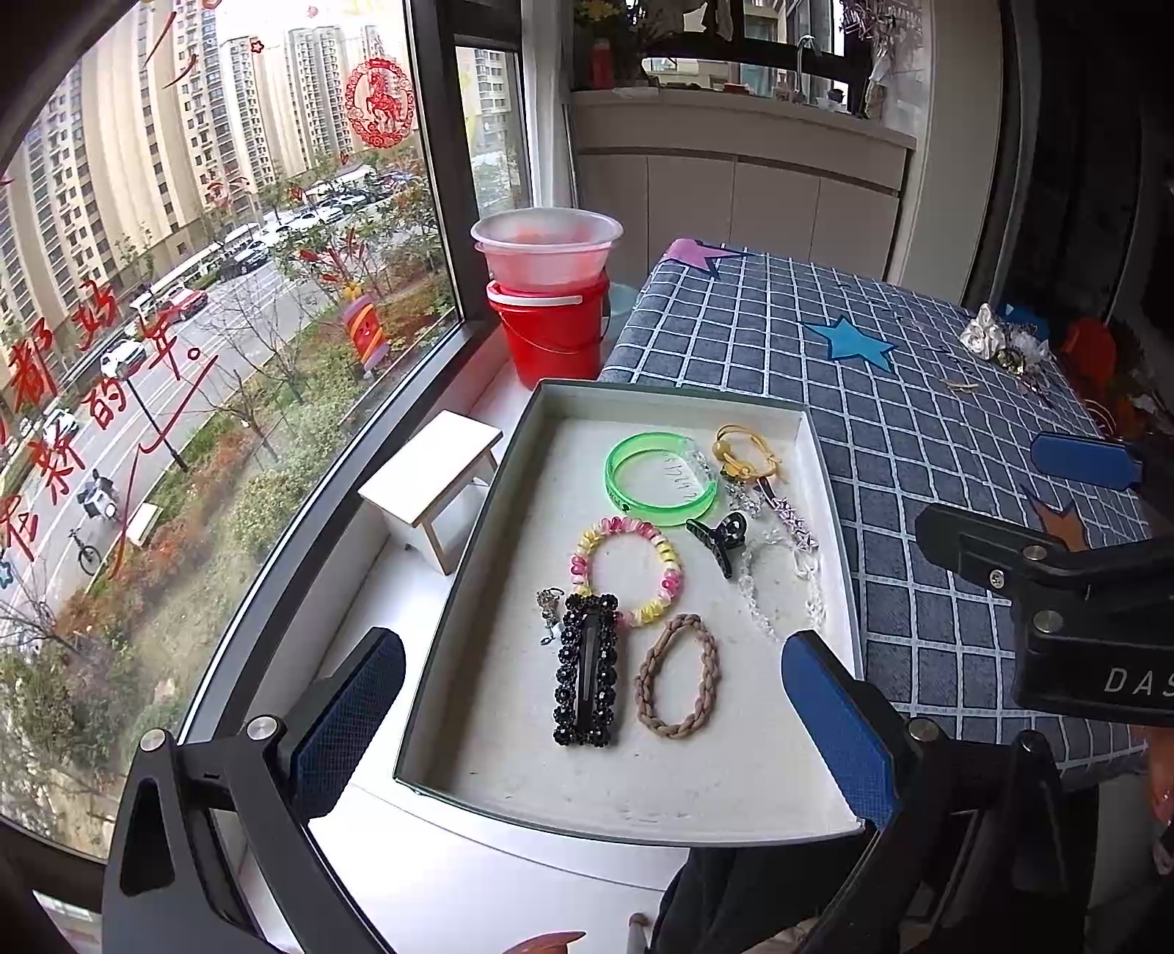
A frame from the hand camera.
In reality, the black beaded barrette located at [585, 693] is 27 millimetres wide.
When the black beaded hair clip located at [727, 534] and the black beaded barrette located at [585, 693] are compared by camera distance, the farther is the black beaded hair clip.
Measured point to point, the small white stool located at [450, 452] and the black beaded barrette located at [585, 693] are 754 millimetres apart.
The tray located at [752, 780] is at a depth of 179 millimetres.
